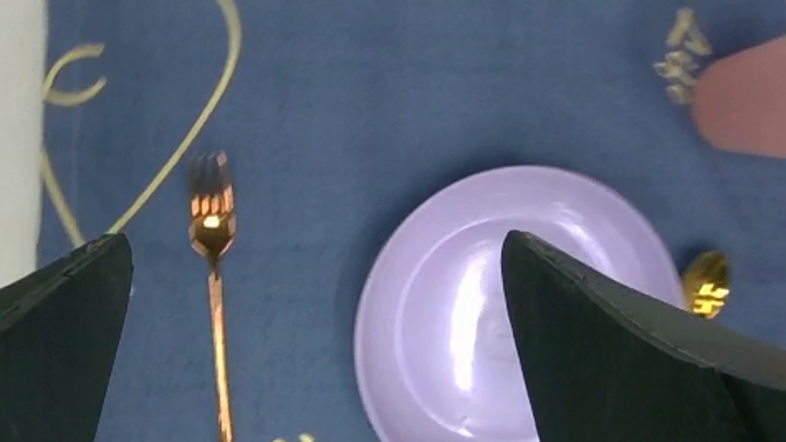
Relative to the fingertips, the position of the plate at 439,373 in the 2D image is lower.
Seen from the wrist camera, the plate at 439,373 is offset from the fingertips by 3 in right.
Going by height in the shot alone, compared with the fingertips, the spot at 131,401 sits lower.
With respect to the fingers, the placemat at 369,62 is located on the right.
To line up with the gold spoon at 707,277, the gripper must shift right.
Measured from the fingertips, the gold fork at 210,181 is 9 in away.
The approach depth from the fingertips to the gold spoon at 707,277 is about 5 in.
